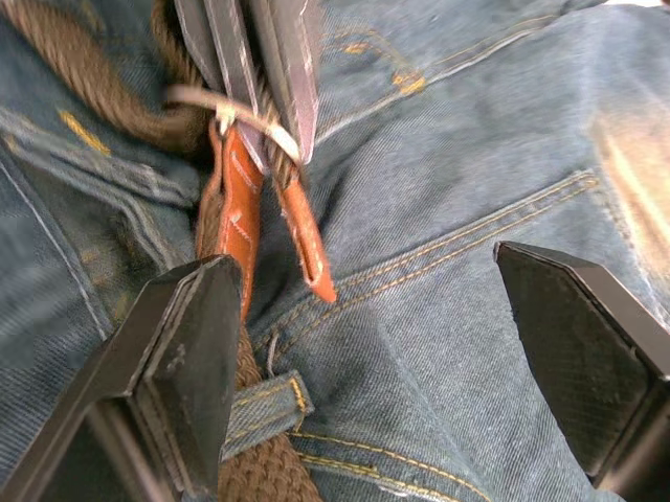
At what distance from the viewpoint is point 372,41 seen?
0.201m

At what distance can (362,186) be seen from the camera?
164mm

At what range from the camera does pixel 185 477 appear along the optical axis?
0.214ft

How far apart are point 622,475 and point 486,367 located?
0.297ft

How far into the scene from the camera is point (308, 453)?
119 millimetres

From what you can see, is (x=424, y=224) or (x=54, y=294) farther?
(x=424, y=224)

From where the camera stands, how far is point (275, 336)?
5.15 inches

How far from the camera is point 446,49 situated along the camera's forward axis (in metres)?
0.223

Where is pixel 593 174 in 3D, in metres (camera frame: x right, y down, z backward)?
(0.145, -0.041, -0.227)

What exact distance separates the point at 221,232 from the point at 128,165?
0.132 ft

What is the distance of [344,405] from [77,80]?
13.0 cm

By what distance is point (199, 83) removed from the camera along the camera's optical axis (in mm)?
110

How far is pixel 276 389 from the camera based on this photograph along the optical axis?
0.374 feet

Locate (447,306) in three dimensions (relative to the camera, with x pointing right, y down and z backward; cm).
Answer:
(4.4, 2.3, -15.8)

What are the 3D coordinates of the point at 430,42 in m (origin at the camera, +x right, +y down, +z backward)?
(0.052, -0.111, -0.220)

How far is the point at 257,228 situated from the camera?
12.5 centimetres

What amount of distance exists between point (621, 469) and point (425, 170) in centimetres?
13.4

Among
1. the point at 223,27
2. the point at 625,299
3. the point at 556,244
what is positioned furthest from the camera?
the point at 556,244

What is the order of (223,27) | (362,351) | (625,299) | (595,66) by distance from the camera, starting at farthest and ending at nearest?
(595,66)
(362,351)
(223,27)
(625,299)

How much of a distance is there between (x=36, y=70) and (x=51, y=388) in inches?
3.72

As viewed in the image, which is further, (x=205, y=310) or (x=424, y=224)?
(x=424, y=224)

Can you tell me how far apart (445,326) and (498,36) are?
185mm

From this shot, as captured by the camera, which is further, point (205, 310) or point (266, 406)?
point (266, 406)
